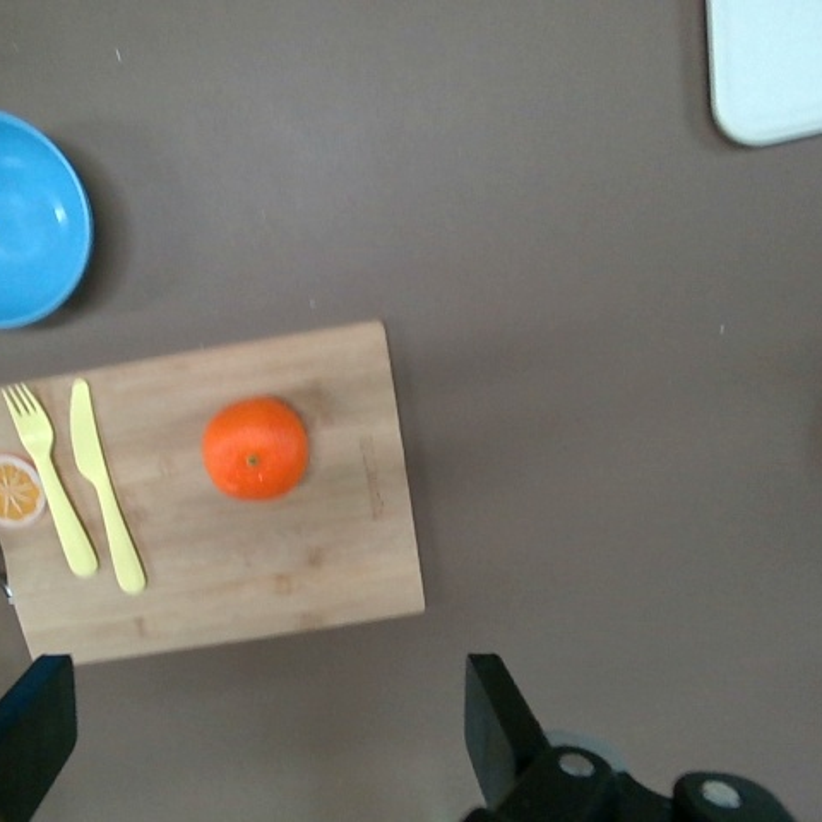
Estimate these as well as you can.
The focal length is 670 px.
will need to grip the orange, how wide is it
Answer in centimeters. -> The physical width of the orange comes out to 7.6 cm.
Work out how far the orange is from the camera's viewpoint. Answer in centimeters. -> The orange appears at a camera distance of 45.6 cm.
